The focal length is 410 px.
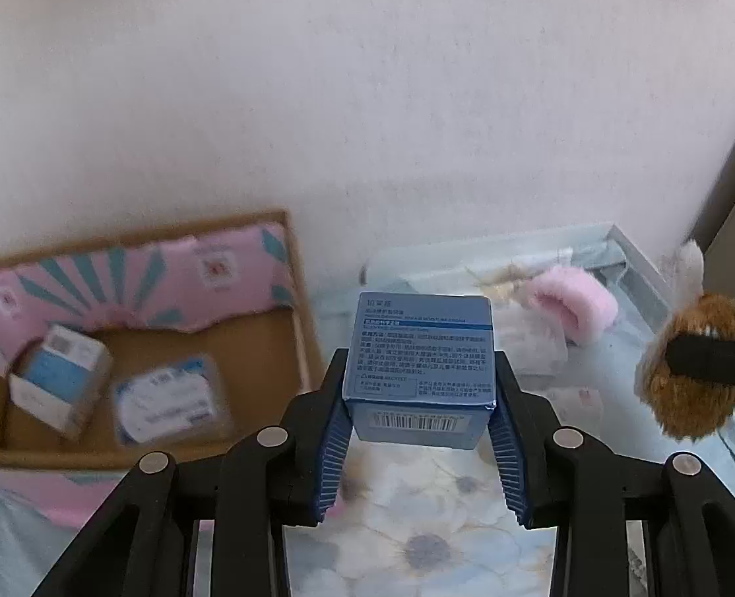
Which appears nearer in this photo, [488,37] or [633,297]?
[488,37]

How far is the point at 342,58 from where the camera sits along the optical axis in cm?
21.5

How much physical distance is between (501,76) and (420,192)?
0.104 meters

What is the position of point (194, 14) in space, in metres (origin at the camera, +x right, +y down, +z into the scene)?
(-0.106, -0.160, 0.177)

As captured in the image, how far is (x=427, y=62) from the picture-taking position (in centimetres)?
22.4

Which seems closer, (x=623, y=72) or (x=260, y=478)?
(x=260, y=478)

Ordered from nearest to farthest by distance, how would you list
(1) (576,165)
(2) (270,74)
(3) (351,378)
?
1. (3) (351,378)
2. (2) (270,74)
3. (1) (576,165)

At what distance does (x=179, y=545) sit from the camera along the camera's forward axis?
0.061 m

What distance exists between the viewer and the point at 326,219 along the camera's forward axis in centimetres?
28.9

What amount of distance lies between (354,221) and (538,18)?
0.199 meters

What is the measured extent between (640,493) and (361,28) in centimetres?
25.3

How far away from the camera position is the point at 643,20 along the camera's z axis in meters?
0.212

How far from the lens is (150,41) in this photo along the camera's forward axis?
0.590 feet

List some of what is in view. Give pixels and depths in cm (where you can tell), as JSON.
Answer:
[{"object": "blue box", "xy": [421, 367], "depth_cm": 10.1}, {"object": "open cardboard box", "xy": [111, 357]}]

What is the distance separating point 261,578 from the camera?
4.9cm

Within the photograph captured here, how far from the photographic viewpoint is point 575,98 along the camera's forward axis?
255mm

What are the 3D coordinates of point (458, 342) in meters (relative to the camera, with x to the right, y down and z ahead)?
(0.024, 0.012, 0.104)

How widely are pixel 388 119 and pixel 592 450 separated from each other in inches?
9.22
